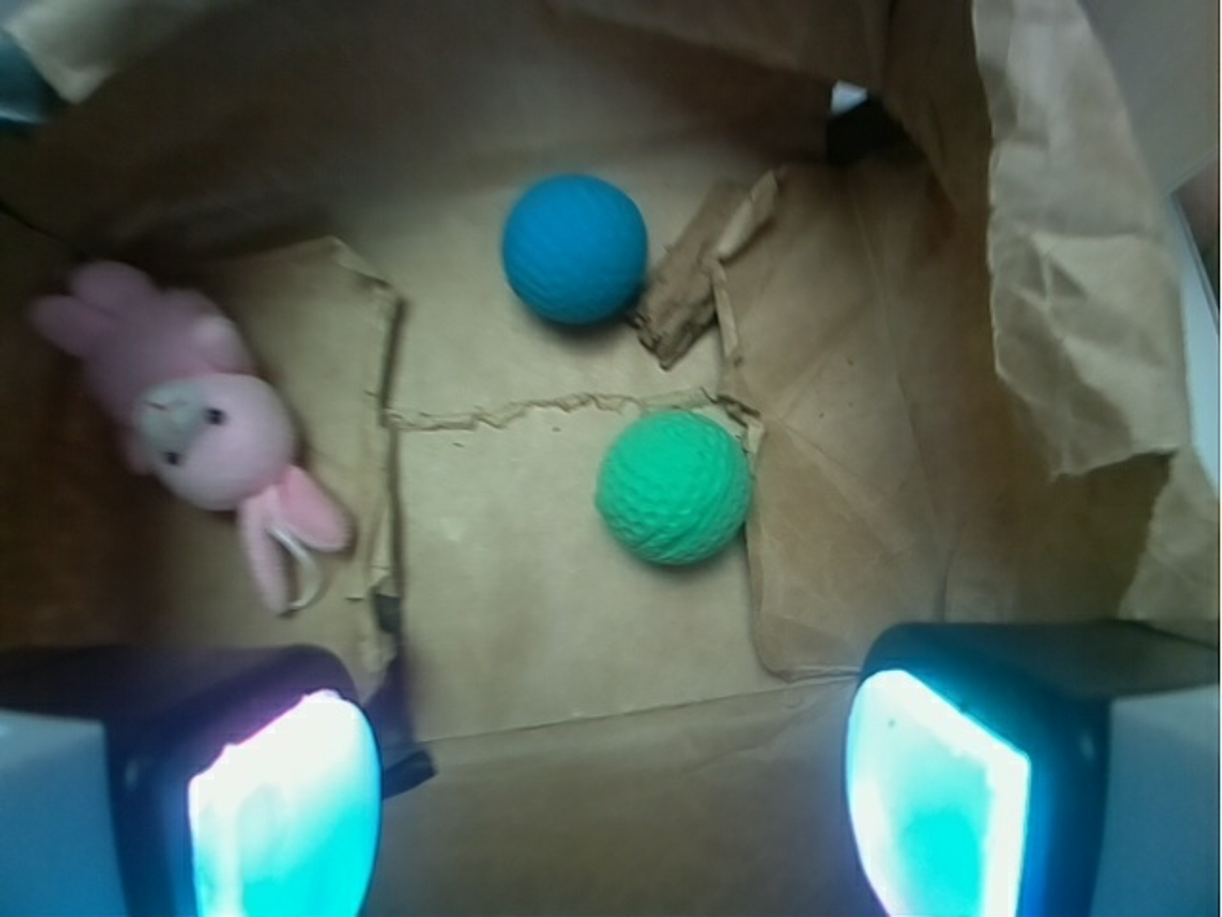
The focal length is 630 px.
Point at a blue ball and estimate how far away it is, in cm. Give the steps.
Pixel: (575, 247)
Edge pixels: (574, 176), (574, 323)
Size in the image = 323 - 176 = 147 px
Physical size ≈ 3.8 cm
Depth = focal length · physical size / size in the image = 630 · 3.8 / 147 = 16.3 cm
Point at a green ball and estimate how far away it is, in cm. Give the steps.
Pixel: (673, 497)
Edge pixels: (629, 546), (723, 428)
Size in the image = √((723 - 629)² + (546 - 428)²) = 151 px
Physical size ≈ 3.9 cm
Depth = focal length · physical size / size in the image = 630 · 3.9 / 151 = 16.3 cm
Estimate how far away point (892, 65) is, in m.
0.131
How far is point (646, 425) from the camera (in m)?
0.164
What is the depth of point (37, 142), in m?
0.134
